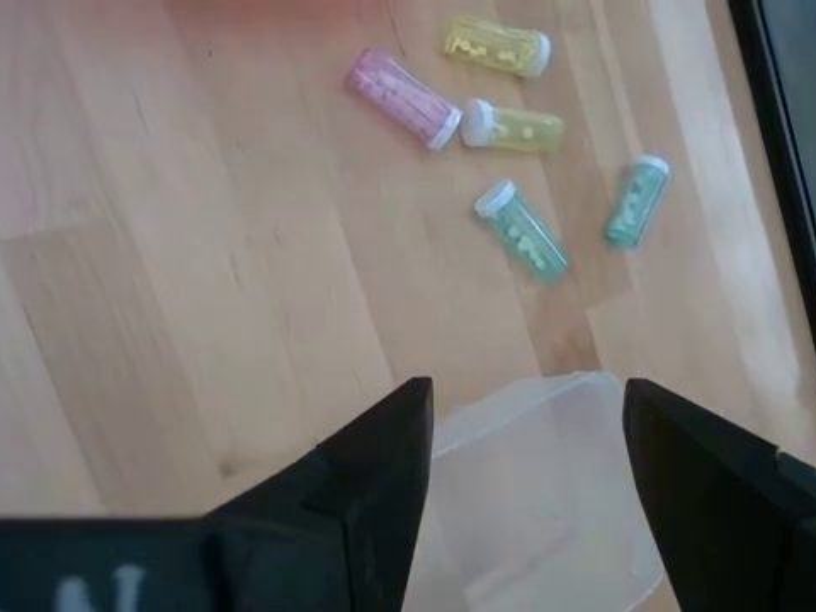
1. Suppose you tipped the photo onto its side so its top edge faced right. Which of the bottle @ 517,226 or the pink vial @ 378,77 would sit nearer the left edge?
The bottle
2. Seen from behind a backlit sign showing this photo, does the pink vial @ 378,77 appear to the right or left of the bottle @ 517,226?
Right
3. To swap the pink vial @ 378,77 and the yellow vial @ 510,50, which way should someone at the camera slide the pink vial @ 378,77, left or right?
Right
